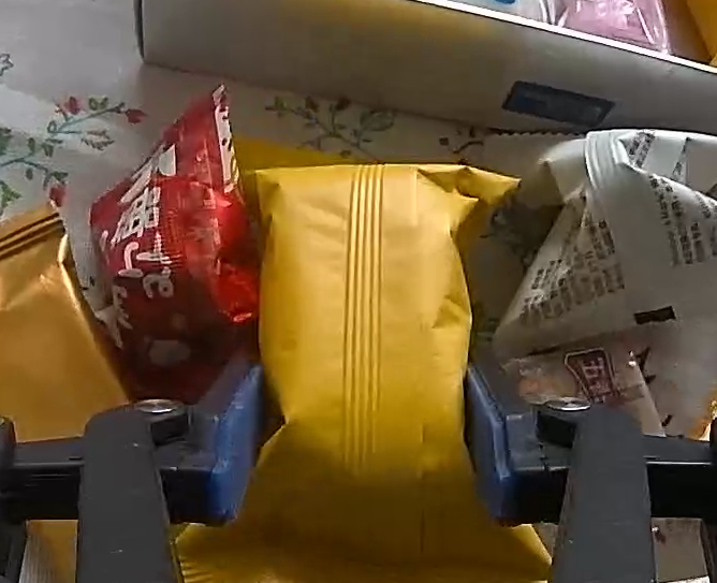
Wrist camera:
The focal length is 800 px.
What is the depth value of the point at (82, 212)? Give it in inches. approx. 7.9 in
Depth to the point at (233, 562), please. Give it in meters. approx. 0.135 m
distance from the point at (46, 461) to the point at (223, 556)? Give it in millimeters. approx. 54 mm
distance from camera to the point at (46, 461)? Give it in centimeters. approx. 9.0 cm
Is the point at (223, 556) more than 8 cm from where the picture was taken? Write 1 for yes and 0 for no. 1
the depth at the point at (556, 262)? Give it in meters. approx. 0.190 m
